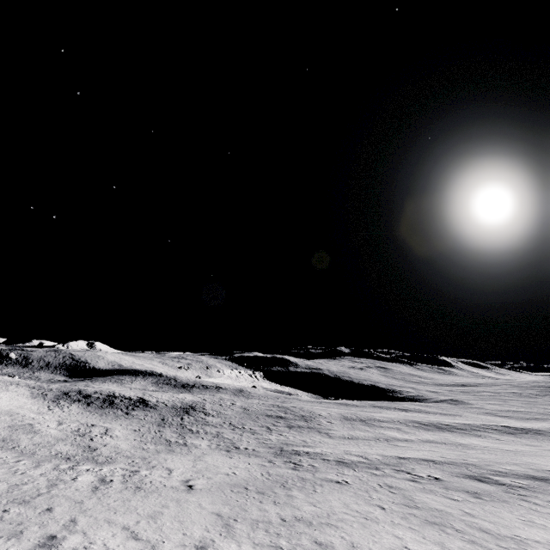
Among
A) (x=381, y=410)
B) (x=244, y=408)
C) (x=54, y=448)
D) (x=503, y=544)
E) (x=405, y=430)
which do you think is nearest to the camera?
(x=503, y=544)

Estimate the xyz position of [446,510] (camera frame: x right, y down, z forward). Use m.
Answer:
(7.28, 10.02, 11.68)

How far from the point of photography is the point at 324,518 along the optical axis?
10.7 meters

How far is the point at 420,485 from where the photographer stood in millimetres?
15188

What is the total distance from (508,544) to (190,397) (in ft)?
183

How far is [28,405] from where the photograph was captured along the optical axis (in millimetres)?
39469

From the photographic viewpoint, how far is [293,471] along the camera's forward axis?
1792 centimetres

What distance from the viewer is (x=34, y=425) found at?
96.8 ft

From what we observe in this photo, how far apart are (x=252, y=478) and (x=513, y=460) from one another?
21774mm

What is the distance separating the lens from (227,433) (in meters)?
33.2

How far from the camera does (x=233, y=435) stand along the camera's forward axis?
3238 cm

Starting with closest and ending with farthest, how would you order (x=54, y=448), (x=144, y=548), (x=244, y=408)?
(x=144, y=548)
(x=54, y=448)
(x=244, y=408)

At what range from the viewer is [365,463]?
20.2m

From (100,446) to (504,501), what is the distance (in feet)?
99.1

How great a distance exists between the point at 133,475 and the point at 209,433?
17.3 metres

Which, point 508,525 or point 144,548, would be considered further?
point 508,525

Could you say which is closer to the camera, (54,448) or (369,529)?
(369,529)

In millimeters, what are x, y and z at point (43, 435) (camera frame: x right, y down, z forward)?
(-22607, 15645, 26844)

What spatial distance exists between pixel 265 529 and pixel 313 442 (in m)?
22.9

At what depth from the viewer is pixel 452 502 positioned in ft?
41.6

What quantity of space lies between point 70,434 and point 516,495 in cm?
3673

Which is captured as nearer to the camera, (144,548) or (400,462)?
(144,548)

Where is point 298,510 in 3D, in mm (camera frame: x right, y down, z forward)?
(982, 9798, 11422)
